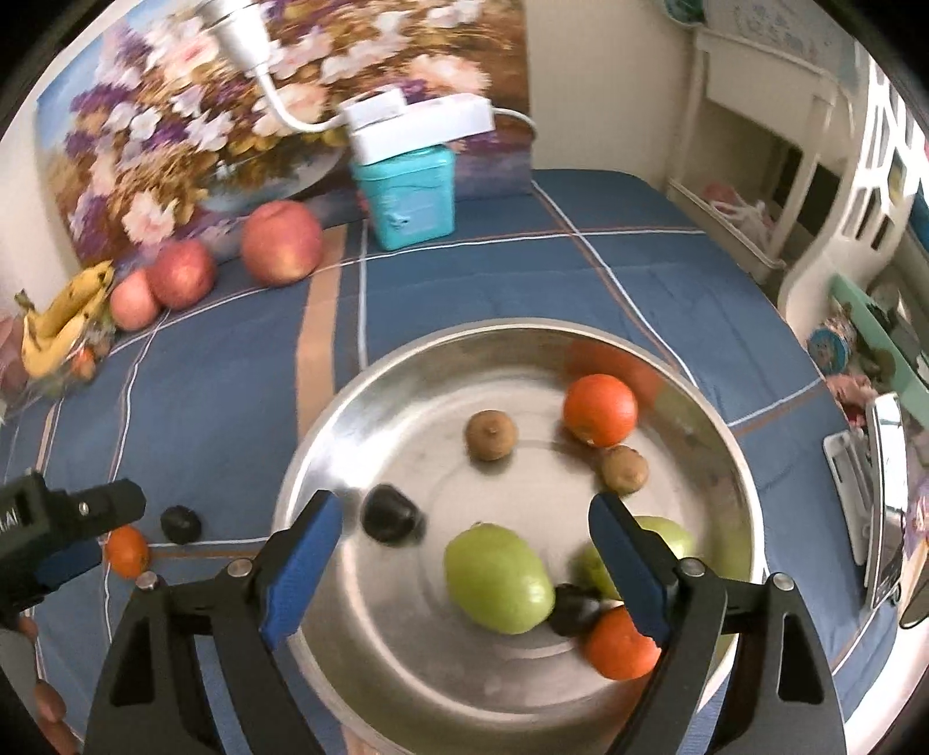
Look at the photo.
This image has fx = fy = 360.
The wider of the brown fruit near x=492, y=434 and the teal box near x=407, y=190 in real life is the teal box.
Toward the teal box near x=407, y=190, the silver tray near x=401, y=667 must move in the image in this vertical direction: up.
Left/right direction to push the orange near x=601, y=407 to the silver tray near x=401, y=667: left.
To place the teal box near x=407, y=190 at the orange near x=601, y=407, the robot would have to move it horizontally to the right in the image.
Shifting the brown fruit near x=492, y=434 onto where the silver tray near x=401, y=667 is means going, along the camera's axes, 4.1cm left, 10.4cm down and 4.1cm back.
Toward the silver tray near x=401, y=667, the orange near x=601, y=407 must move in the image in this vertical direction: down.
